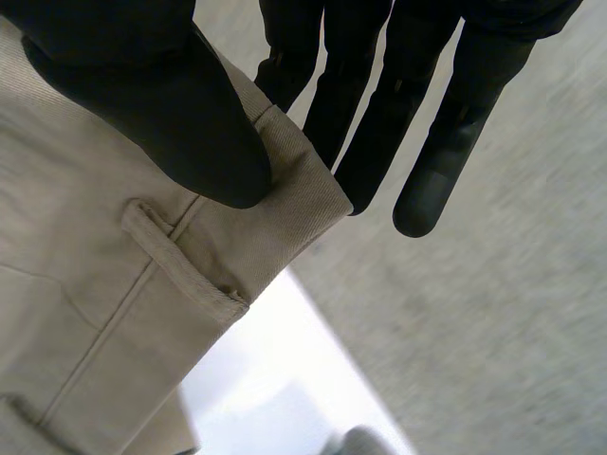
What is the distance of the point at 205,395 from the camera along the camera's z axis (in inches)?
15.28

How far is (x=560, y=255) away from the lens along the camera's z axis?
1.809ft

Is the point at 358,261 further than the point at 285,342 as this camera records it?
Yes

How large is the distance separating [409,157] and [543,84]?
0.21 metres

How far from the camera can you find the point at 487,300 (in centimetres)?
59.5

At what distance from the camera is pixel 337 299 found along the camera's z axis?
694 mm

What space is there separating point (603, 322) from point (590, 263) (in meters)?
0.09

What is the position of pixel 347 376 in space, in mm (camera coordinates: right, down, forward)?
(81, 261, 638)

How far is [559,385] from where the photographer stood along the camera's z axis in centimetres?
56.4

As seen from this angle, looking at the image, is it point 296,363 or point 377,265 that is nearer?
point 296,363

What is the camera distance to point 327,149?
0.452ft

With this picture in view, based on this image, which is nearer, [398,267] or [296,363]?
[296,363]

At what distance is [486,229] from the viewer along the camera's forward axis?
1.930 feet

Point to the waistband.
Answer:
(276, 209)

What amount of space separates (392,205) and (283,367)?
31.8 centimetres

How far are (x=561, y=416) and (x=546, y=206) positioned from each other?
32.3cm

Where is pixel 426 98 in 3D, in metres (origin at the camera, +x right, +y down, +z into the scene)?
(0.206, -0.207, 0.609)

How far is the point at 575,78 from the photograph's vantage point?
52.8 centimetres
